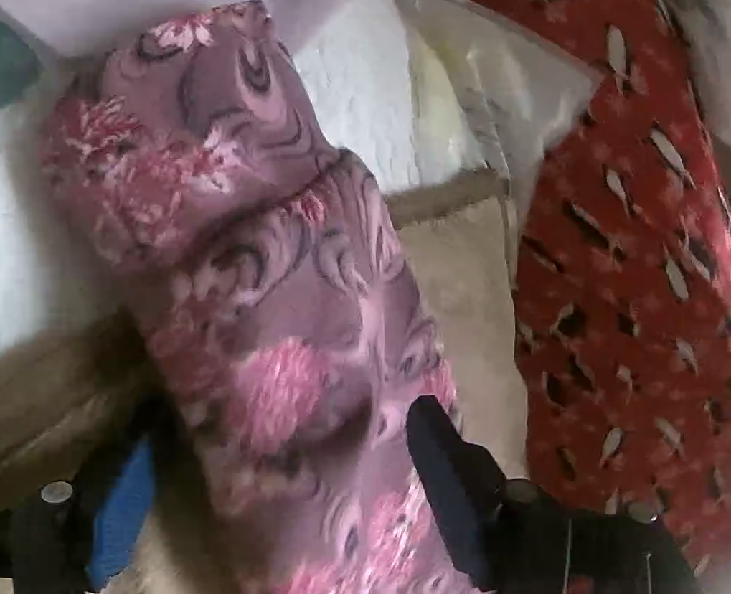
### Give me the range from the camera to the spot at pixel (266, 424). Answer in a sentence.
Its depth is about 0.094 m.

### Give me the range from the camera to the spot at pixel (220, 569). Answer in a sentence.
Its depth is about 0.107 m.

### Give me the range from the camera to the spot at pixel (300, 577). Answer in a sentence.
Its depth is about 0.098 m.

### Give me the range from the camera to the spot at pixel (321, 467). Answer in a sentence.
Its depth is about 0.103 m.

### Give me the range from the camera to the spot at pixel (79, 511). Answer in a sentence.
Its depth is about 0.060 m.

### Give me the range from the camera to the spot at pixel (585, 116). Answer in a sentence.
Its depth is about 0.271 m.

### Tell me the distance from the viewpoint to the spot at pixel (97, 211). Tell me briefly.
0.077 m.

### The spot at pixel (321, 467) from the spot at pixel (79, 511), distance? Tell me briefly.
Around 0.058 m.

